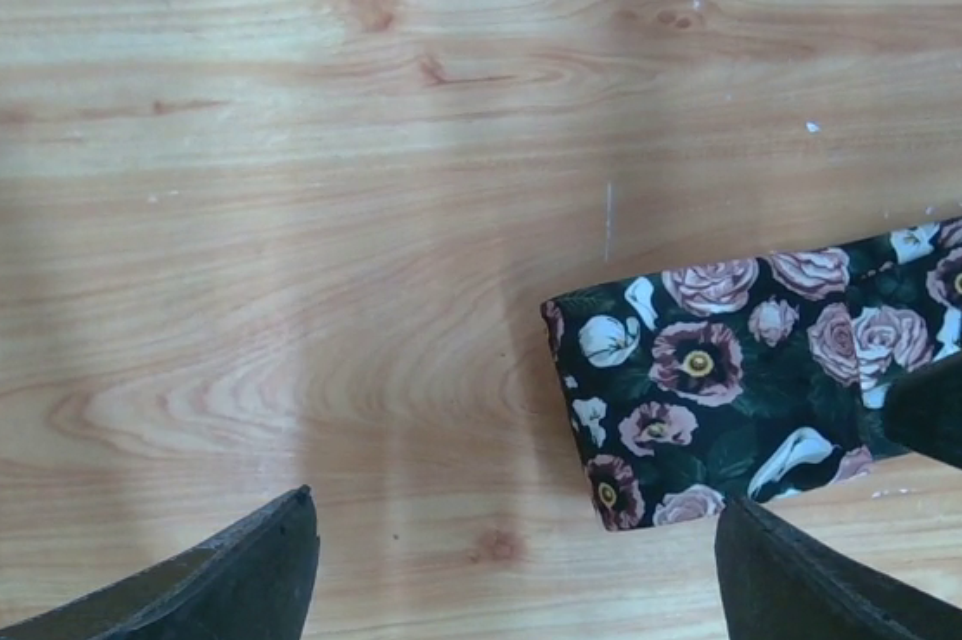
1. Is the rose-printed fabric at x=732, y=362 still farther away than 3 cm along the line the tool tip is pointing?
yes
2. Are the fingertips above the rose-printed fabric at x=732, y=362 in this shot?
No.
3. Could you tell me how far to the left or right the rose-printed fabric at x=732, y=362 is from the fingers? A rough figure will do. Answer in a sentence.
Relative to the jaws, the side-to-side position of the rose-printed fabric at x=732, y=362 is 6 cm right.
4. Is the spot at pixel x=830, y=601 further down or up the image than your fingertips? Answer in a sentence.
The spot at pixel x=830, y=601 is further down in the image.
